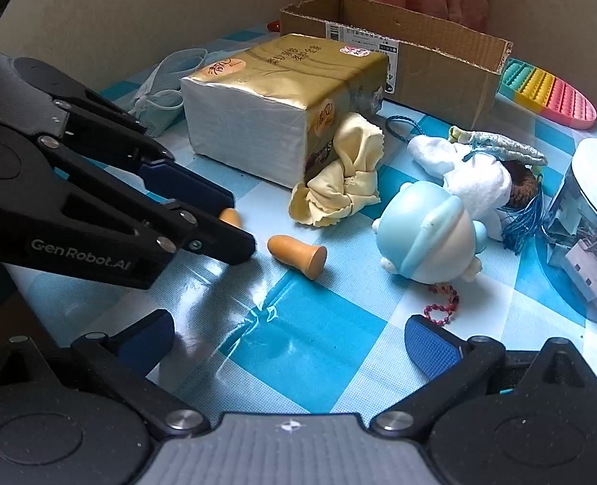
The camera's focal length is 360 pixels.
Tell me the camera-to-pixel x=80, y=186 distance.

Roughly 10.4 centimeters from the viewpoint.

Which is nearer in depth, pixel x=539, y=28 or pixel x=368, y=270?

Pixel x=368, y=270, by the look of it.

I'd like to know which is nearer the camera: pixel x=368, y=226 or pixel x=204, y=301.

Should be pixel x=204, y=301.

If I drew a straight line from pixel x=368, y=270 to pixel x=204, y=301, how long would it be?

Approximately 8.3 centimeters.

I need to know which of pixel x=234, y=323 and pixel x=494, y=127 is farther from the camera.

I think pixel x=494, y=127.

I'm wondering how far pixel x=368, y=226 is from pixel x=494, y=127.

~21.2 centimeters

